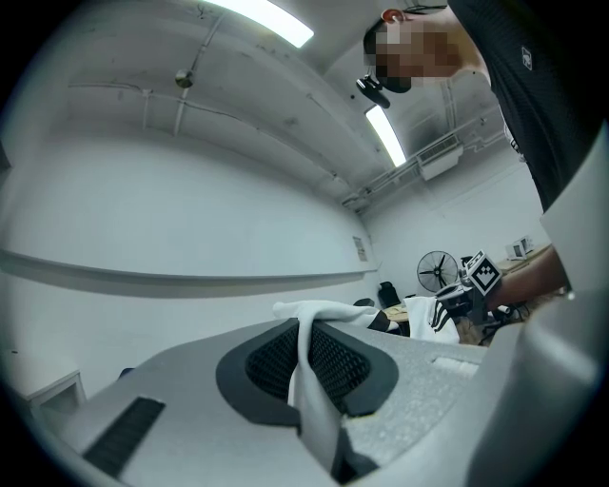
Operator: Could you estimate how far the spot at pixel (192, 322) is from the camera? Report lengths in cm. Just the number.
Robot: 87.9
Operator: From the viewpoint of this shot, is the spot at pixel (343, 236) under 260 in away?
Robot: Yes
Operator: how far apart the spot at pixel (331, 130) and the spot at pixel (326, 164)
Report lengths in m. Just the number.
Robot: 0.561
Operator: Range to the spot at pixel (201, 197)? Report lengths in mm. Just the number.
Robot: 1167
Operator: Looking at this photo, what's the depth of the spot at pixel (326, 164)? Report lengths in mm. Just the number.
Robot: 2282
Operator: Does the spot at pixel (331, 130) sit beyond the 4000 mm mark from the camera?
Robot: No
